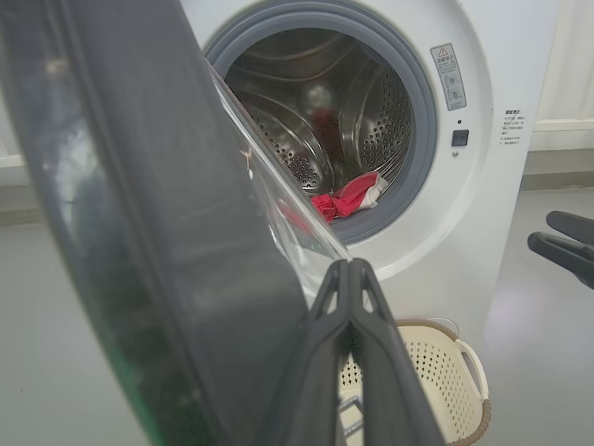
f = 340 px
Q: I want to know how far the spot at pixel [62, 292] is from the camera.
[1] 293 millimeters
[2] 558 millimeters
[3] 1065 millimeters
[4] 2032 millimeters
A: 3
Q: Could you estimate how far the spot at pixel [31, 418] is from the camera?
[1] 703 millimeters
[2] 339 millimeters
[3] 1458 millimeters
A: 1
Q: Find the depth of the spot at pixel [579, 171].
[1] 2971 millimeters
[2] 1867 millimeters
[3] 1174 millimeters
[4] 4726 millimeters
A: 3
Q: Of the two, the spot at pixel [272, 113] and the spot at pixel [487, 193], which one is farther back?
[1] the spot at pixel [272, 113]
[2] the spot at pixel [487, 193]
A: 1
Q: Check whether the distance from the camera to the spot at pixel [51, 338] is below 1300 millimeters.
[1] No
[2] Yes
A: 2
Q: How far away from the viewer does the spot at pixel [379, 215] sit?
[1] 499 millimeters
[2] 802 millimeters
[3] 2069 millimeters
[4] 1288 millimeters
A: 1
Q: What's the distance between the spot at pixel [487, 193] and the spot at pixel [62, 292]?
[1] 762 millimeters
[2] 1165 millimeters
A: 2
